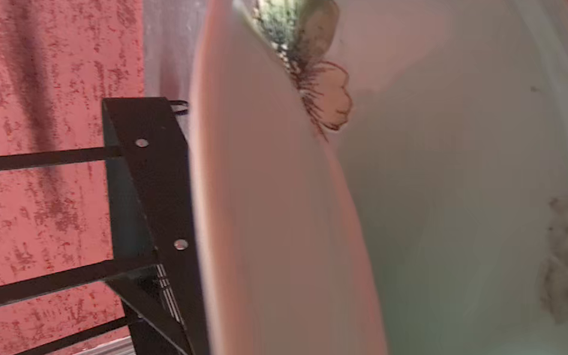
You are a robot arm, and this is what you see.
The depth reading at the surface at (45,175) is 0.62 metres.
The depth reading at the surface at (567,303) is 0.09 metres.
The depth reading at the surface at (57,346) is 0.49 metres.
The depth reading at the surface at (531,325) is 0.10 metres.
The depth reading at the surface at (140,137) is 0.35 metres.
